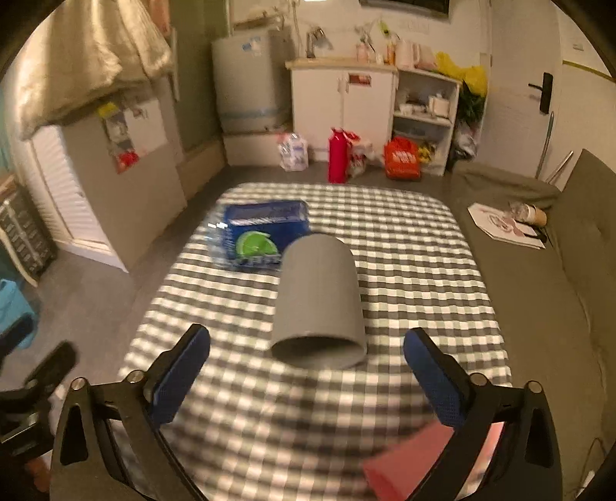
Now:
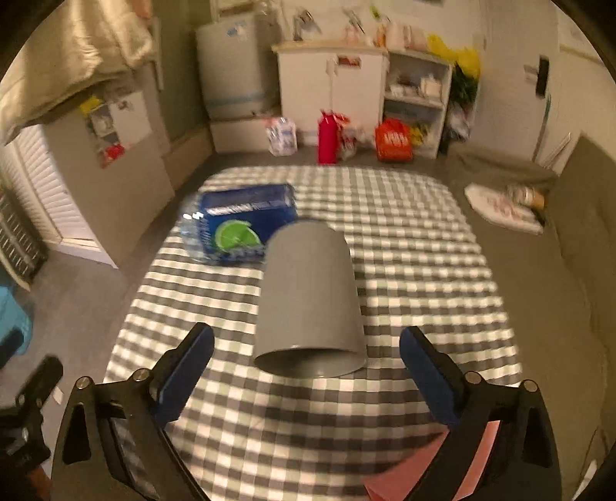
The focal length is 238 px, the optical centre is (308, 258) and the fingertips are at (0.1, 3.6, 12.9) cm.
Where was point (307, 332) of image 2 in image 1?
[315, 328]
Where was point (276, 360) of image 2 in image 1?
[287, 355]
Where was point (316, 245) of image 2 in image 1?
[326, 255]
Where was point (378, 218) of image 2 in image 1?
[382, 234]
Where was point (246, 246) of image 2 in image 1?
[264, 254]
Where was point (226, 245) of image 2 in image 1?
[246, 253]
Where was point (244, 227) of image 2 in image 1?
[263, 237]
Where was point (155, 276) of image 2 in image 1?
[176, 278]
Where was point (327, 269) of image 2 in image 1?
[335, 276]
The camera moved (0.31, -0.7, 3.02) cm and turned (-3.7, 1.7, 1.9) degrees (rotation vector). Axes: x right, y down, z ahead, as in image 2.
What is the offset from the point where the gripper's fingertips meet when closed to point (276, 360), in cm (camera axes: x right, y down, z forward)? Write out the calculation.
Same point in image 1: (287, 355)
Lens distortion: too large to triangulate
Depth ≈ 16.4 cm
Right of the camera ≈ -2.4 cm
Down from the camera ≈ 7.6 cm
From the fingertips = (right, down, depth) - fingertips = (-2.4, 7.6, 16.4) - (0.1, 3.6, 12.9) = (-2.5, 4.0, 3.5) cm
Between the fingers? no
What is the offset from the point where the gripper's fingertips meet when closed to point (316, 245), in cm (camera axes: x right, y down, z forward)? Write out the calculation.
Same point in image 1: (326, 255)
Lens distortion: small
With the camera's turn undone = (326, 255) rotated by (3.7, -1.7, -1.9) degrees = (319, 239)
Parallax in y = 239 - 245 = -6 px, too small to triangulate
Depth ≈ 16.0 cm
Right of the camera = (x - centre x) · depth / focal length = (316 - 308) · 16.0 / 238 = 0.5 cm
Down from the camera = (y - centre y) · depth / focal length = (245 - 258) · 16.0 / 238 = -0.9 cm
From the fingertips = (right, down, depth) - fingertips = (0.5, -0.9, 16.0) - (0.1, 3.6, 12.9) = (0.4, -4.5, 3.1) cm
Between the fingers? no
